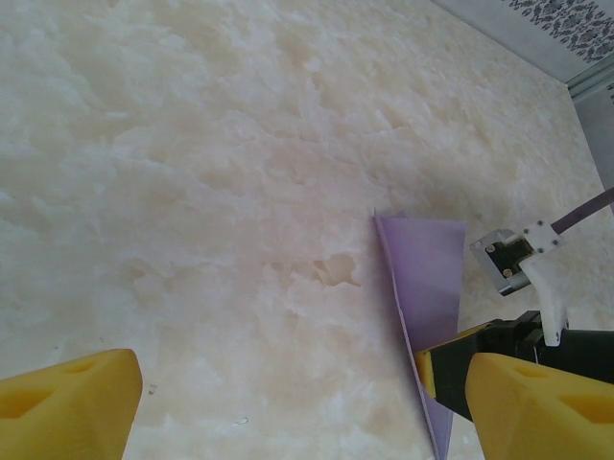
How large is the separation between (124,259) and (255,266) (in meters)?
0.084

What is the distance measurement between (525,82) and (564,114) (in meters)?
0.117

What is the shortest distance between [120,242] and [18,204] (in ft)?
0.180

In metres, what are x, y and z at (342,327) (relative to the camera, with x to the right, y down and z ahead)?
(0.032, 0.071, 0.284)

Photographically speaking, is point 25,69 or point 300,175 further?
point 300,175

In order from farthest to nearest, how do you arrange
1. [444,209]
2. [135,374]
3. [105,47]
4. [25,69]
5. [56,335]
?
[444,209] > [105,47] > [25,69] > [56,335] > [135,374]

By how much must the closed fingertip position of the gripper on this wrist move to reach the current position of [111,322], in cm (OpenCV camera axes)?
(-10.5, 1.5, 11.4)

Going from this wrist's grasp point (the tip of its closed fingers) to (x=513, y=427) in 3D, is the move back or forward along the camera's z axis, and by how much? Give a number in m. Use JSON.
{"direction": "back", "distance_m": 0.018}

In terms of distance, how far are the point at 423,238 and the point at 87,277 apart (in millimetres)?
260

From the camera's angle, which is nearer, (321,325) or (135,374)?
(135,374)

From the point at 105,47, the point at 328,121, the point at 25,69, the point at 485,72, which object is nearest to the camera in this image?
the point at 25,69

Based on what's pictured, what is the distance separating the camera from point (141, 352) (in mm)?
210

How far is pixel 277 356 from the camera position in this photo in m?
0.250

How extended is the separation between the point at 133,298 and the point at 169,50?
191mm

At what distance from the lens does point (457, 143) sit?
17.86 inches

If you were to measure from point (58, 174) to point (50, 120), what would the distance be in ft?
0.121

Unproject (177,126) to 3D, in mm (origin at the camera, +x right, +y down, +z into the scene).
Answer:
(-88, -77, 270)

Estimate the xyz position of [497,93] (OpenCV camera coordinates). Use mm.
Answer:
(293, -208, 557)

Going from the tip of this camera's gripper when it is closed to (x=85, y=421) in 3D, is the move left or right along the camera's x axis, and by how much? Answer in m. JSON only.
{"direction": "left", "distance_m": 0.043}

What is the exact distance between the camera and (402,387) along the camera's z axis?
29.3 cm

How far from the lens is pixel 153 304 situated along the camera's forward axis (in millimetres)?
222

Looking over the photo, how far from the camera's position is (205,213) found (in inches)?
10.16

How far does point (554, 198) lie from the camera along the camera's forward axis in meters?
0.540

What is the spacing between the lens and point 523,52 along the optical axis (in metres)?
0.673

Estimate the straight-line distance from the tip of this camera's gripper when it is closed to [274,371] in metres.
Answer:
0.163

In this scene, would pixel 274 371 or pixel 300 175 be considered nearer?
pixel 274 371

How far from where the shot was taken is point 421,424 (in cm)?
29.0
